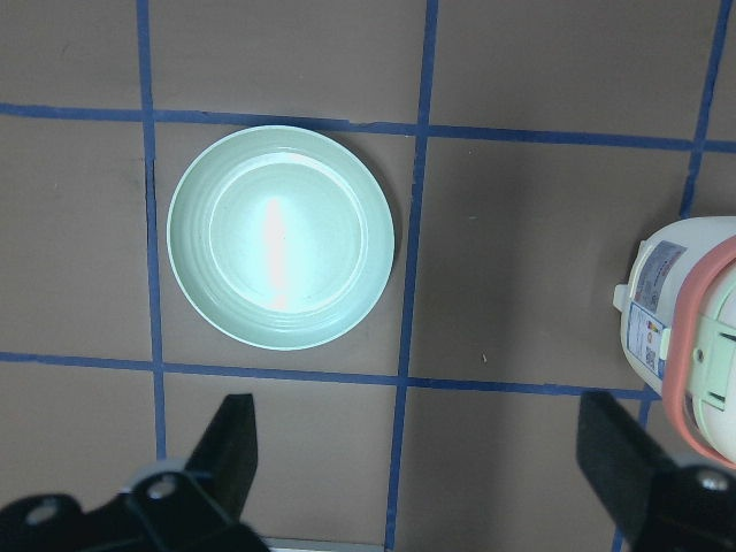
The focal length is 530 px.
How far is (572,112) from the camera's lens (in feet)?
1.533

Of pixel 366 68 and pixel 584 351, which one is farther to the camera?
pixel 584 351

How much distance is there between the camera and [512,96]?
0.466 meters

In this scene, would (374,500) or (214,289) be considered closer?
(214,289)

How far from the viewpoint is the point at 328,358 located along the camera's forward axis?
20.16 inches

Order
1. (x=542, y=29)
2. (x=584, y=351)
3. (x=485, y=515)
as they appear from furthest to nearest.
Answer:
1. (x=485, y=515)
2. (x=584, y=351)
3. (x=542, y=29)

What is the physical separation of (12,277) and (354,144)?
350 mm

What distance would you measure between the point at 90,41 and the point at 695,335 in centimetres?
53.3

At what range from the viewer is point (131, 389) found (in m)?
0.522

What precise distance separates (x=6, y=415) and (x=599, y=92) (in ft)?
2.111

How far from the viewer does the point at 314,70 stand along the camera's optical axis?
46.5 centimetres

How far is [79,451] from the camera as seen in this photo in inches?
21.06

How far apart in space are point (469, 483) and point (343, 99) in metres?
0.389

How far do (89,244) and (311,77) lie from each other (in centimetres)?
25.8

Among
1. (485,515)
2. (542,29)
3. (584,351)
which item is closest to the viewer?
(542,29)

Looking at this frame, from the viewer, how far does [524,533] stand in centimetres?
54.0

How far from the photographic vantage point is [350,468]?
20.93 inches

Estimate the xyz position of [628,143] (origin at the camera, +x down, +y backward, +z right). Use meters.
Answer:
(-0.117, -0.471, 0.226)

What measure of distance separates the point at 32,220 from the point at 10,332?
115 millimetres

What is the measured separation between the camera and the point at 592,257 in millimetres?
488

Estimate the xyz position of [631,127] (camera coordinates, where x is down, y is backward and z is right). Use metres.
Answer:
(-0.131, -0.468, 0.228)

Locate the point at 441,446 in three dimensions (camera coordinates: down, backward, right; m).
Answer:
(0.170, -0.525, 0.067)

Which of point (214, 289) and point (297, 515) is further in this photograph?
point (297, 515)
